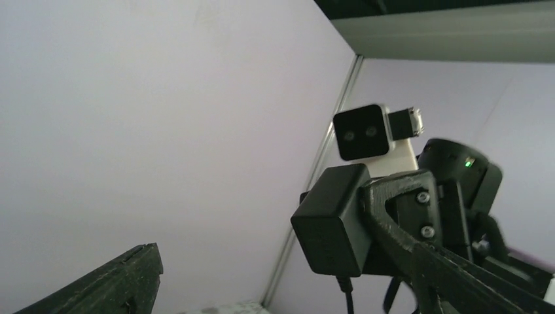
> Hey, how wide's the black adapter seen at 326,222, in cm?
3.3
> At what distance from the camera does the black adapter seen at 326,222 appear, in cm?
12.2
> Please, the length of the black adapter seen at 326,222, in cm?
5.5
